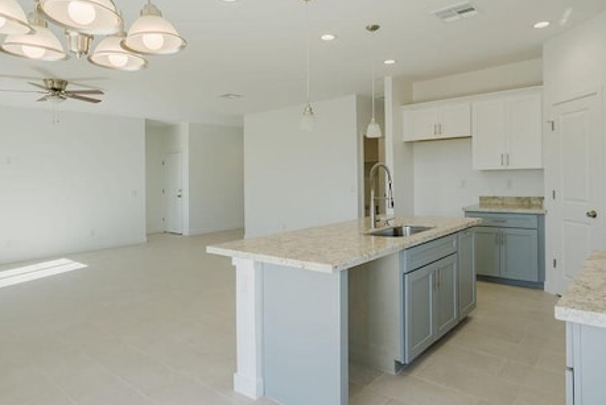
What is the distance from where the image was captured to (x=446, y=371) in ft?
8.70

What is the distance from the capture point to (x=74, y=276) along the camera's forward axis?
575cm

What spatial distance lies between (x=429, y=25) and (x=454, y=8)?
1.30 ft

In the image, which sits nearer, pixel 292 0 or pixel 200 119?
pixel 292 0

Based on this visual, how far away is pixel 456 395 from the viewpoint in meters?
2.37

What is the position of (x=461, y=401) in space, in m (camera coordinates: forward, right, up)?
(2.30, 0.96, -1.19)

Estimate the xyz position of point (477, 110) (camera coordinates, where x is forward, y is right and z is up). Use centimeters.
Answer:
(466, 227, 121)

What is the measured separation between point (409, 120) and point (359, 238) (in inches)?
126

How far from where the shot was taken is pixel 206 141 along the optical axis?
9330mm

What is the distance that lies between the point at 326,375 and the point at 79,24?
80.5 inches

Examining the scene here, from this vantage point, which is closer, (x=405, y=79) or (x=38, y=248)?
(x=405, y=79)

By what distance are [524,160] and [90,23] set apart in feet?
14.8

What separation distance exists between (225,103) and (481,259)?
5.04 metres

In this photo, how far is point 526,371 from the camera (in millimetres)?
2581

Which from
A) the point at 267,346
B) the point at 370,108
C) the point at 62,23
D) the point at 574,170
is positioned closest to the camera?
the point at 62,23

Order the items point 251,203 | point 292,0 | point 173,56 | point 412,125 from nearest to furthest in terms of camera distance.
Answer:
point 292,0, point 173,56, point 412,125, point 251,203

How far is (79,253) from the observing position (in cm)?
745

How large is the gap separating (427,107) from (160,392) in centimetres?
442

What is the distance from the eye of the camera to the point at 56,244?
24.1ft

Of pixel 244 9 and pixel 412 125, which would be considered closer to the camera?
pixel 244 9

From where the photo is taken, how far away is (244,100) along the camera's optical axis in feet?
22.1

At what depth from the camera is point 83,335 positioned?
3.59 meters

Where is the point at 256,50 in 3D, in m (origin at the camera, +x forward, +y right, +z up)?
(4.09, -0.50, 1.69)
